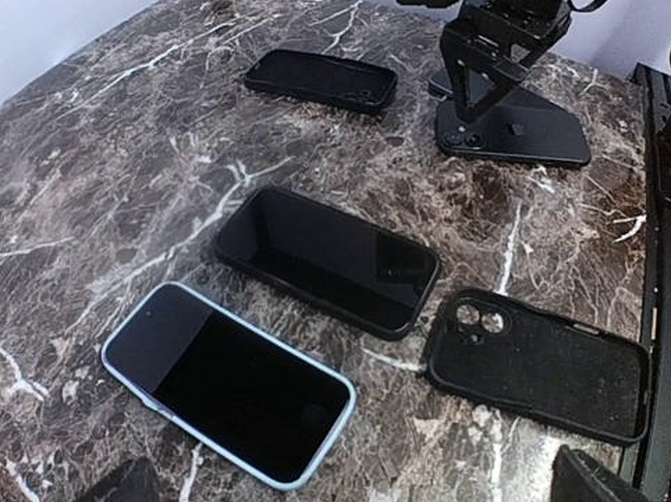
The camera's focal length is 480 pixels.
Of the spot at pixel (96,160) and the spot at pixel (116,356), the one farther from the camera is the spot at pixel (96,160).
The spot at pixel (547,423) lies at roughly 25.4cm from the camera.
The spot at pixel (205,206) lies at roughly 36.6cm from the camera.
From the viewpoint of this photo, the spot at pixel (185,242) is 34.3cm away.
The camera sees the spot at pixel (52,321) at a depth of 29.7cm.
